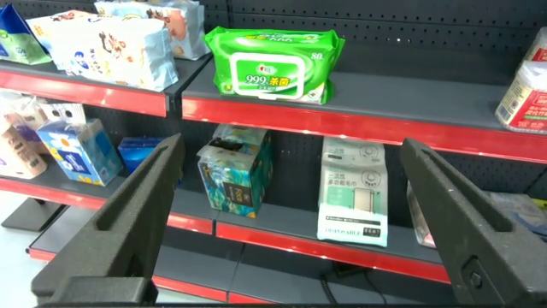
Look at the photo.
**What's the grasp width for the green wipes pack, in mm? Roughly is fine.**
104 millimetres

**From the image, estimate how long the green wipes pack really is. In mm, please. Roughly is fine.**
179 millimetres

